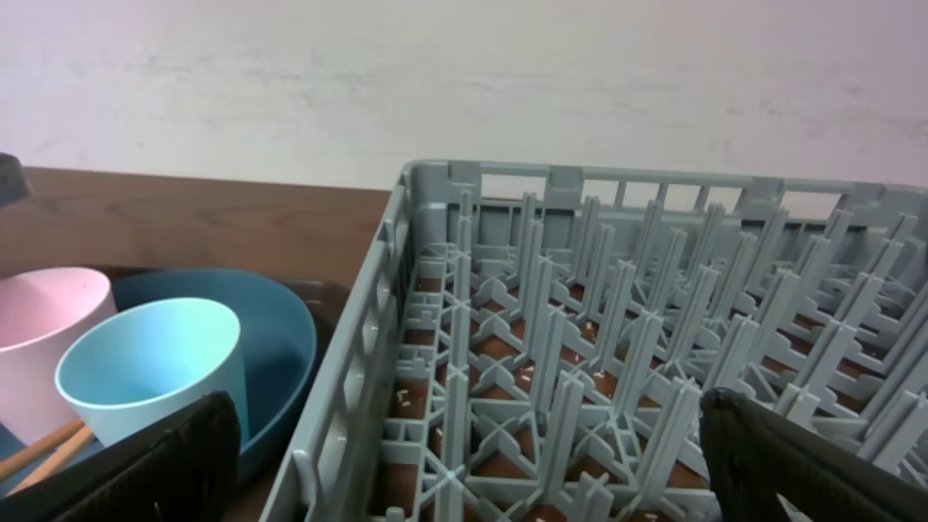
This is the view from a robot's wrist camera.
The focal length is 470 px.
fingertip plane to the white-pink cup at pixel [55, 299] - 17 cm.
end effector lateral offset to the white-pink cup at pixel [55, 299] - 24 cm to the left.
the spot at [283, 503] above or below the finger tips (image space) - Below.
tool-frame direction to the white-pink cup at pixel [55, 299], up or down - Down.
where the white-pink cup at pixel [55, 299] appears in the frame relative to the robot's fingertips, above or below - Above.
